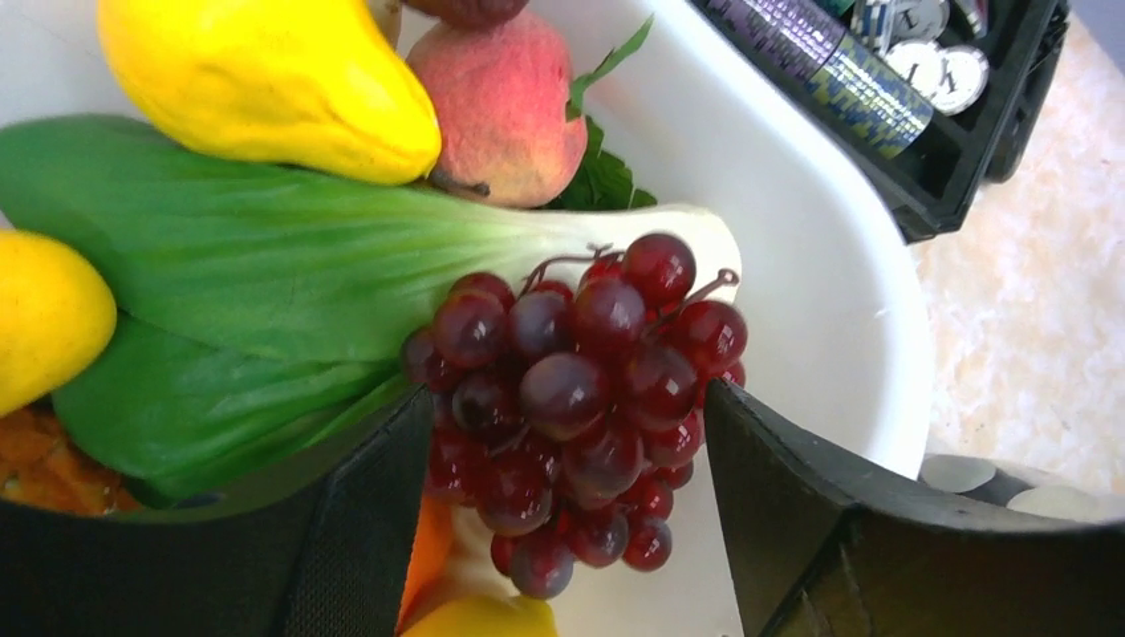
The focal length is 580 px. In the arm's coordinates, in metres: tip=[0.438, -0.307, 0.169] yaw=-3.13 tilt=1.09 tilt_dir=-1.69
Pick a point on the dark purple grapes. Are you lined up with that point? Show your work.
Dark purple grapes: at (571, 385)
Going straight down, the gripper lands at: (571, 393)
Offset right in the picture: about -0.003 m
Offset up in the picture: about 0.001 m
Picture right, in the arm's axes = (cos(yaw), sin(yaw)) = (cos(-3.13), sin(-3.13)) = (-1.000, -0.012)
Picture up, in the arm's axes = (-sin(yaw), cos(yaw)) = (0.012, -1.000)
Move = offset right * picture right + offset up * picture up = -0.003 * (-1.000, -0.012) + 0.001 * (0.012, -1.000) = (0.003, -0.001) m
Target = tip + move = (0.438, -0.307) + (0.003, -0.001) = (0.441, -0.308) m
Distance to move = sqrt(0.003^2 + (-0.001)^2) = 0.003 m
Lined up (within 0.02 m)? 0.003 < 0.02, so yes
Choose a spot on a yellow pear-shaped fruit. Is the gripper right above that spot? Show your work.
Yellow pear-shaped fruit: at (265, 80)
Going straight down, the gripper lands at: (571, 393)
Offset right in the picture: about -0.082 m
Offset up in the picture: about 0.077 m
Picture right, in the arm's axes = (cos(yaw), sin(yaw)) = (cos(-3.13), sin(-3.13)) = (-1.000, -0.012)
Picture up, in the arm's axes = (-sin(yaw), cos(yaw)) = (0.012, -1.000)
Move = offset right * picture right + offset up * picture up = -0.082 * (-1.000, -0.012) + 0.077 * (0.012, -1.000) = (0.083, -0.076) m
Target = tip + move = (0.438, -0.307) + (0.083, -0.076) = (0.521, -0.383) m
Distance to move = sqrt(0.083^2 + (-0.076)^2) = 0.113 m
Lined up (within 0.02 m)? 0.113 >= 0.02, so no
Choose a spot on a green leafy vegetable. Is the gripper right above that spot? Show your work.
Green leafy vegetable: at (265, 266)
Going straight down, the gripper lands at: (571, 393)
Offset right in the picture: about -0.084 m
Offset up in the picture: about 0.036 m
Picture right, in the arm's axes = (cos(yaw), sin(yaw)) = (cos(-3.13), sin(-3.13)) = (-1.000, -0.012)
Picture up, in the arm's axes = (-sin(yaw), cos(yaw)) = (0.012, -1.000)
Move = offset right * picture right + offset up * picture up = -0.084 * (-1.000, -0.012) + 0.036 * (0.012, -1.000) = (0.084, -0.035) m
Target = tip + move = (0.438, -0.307) + (0.084, -0.035) = (0.522, -0.342) m
Distance to move = sqrt(0.084^2 + (-0.035)^2) = 0.091 m
Lined up (within 0.02 m)? 0.091 >= 0.02, so no
